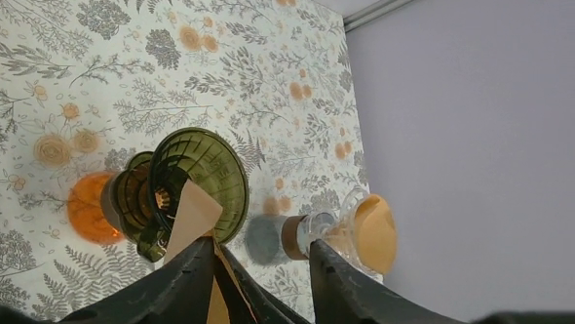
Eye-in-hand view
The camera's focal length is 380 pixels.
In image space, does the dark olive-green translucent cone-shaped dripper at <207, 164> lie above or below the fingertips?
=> above
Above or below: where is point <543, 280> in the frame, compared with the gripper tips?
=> below
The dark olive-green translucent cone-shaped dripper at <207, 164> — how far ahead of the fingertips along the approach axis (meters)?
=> roughly 0.178 meters
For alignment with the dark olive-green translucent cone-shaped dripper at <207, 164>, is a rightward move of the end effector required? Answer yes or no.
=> no
